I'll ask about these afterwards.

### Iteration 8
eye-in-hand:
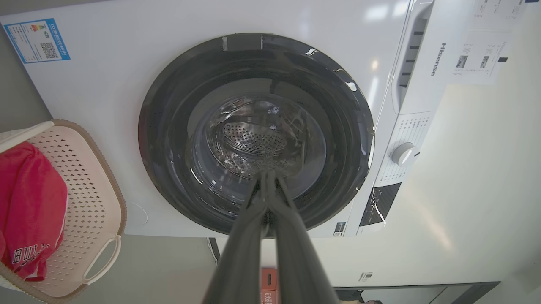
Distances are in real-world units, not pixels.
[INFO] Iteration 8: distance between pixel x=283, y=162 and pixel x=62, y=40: 486 mm.

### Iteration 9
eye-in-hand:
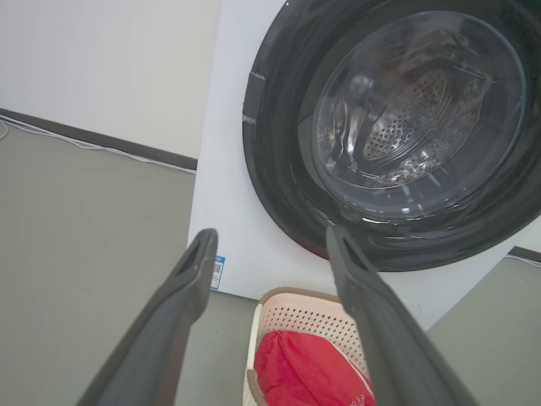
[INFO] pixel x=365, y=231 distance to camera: 460 mm.

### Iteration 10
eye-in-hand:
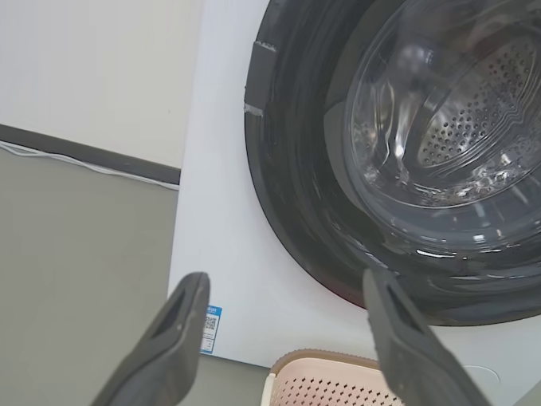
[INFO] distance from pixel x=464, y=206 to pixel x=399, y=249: 94 mm.
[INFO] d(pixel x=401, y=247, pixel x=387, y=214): 43 mm.
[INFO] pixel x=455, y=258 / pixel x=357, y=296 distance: 123 mm.
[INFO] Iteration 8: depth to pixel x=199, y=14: 307 mm.
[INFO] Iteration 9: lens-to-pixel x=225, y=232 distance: 511 mm.
